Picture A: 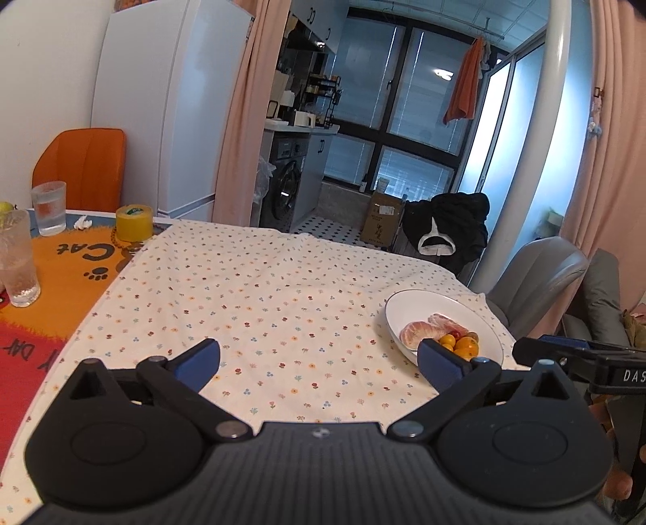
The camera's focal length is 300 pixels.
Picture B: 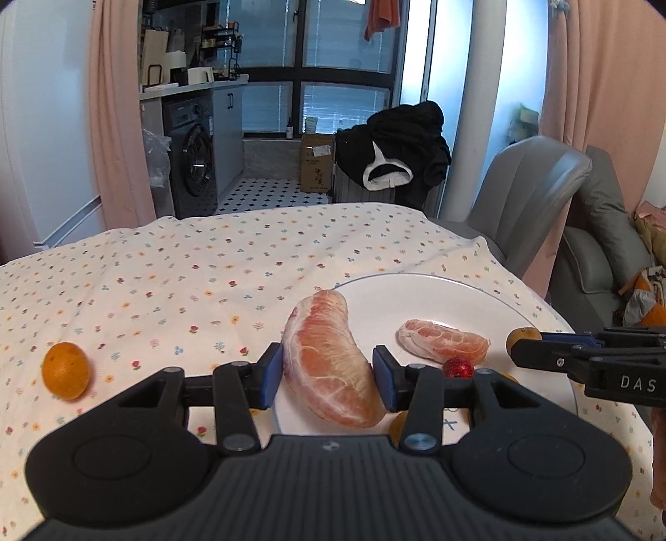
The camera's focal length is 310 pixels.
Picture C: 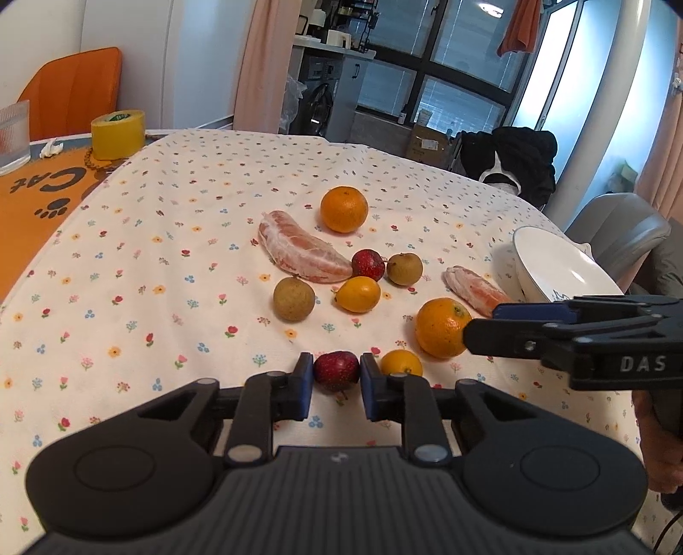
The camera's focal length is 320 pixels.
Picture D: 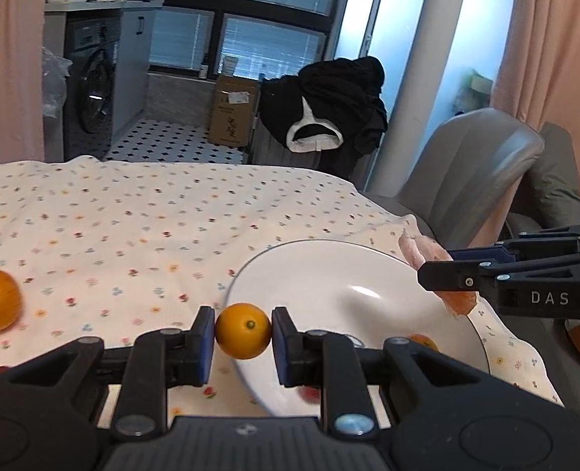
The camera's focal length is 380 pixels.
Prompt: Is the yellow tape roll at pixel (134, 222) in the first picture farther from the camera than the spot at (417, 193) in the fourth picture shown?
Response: No.

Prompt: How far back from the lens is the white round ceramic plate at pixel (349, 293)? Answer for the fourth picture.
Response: Roughly 32.4 centimeters.

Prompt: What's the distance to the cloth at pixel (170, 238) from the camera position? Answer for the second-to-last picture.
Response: Roughly 21.7 centimeters.

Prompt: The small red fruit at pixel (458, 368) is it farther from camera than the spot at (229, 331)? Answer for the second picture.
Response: No.

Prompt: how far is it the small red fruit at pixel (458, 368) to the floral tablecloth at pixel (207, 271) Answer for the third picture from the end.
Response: Roughly 24.6 centimeters.

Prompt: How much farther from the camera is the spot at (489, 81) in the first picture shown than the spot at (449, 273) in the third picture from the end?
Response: 162.6 centimeters.

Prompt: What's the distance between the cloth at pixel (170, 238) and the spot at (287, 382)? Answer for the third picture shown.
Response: Roughly 16.8 centimeters.

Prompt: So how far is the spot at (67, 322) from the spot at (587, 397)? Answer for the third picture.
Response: Roughly 38.4 centimeters.

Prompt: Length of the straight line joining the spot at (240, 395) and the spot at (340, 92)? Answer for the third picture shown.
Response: Roughly 231.8 centimeters.

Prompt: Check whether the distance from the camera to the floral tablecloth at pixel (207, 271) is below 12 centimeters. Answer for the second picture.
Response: No.

